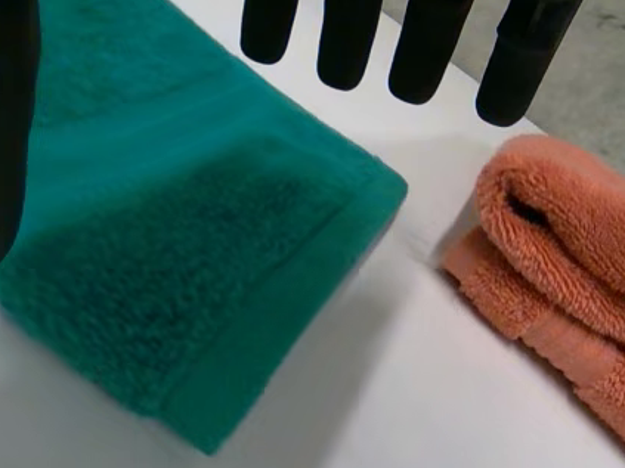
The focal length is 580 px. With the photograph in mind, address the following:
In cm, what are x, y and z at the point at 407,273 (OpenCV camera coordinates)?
(3.8, 1.6, 24.4)

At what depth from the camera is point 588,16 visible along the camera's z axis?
54.7 centimetres

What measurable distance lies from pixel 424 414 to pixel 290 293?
0.188 feet

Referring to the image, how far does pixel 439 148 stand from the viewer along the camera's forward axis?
378 millimetres

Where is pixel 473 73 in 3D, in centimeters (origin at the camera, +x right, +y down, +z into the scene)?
(16.1, -16.2, 60.2)

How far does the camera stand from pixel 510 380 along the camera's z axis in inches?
8.89

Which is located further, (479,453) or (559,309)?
(559,309)

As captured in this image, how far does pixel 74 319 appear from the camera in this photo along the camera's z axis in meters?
0.14

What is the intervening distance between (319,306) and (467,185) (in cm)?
19.1

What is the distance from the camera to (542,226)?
0.22 m

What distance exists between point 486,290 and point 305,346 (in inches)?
3.64

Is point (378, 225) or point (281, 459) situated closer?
point (281, 459)

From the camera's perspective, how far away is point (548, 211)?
216mm

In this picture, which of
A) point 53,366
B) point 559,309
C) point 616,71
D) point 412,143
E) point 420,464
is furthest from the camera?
point 616,71

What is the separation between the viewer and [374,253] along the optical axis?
24.3cm

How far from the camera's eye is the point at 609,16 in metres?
0.54

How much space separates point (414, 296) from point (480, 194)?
0.05 meters

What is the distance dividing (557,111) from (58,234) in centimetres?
54.3

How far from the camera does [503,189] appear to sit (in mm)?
221

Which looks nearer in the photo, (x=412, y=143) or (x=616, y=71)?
(x=412, y=143)

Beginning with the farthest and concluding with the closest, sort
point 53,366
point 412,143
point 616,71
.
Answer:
point 616,71 > point 412,143 > point 53,366

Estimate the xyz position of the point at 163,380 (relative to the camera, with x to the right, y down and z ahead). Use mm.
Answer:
(-37, 36, 142)

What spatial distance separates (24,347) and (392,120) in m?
0.29
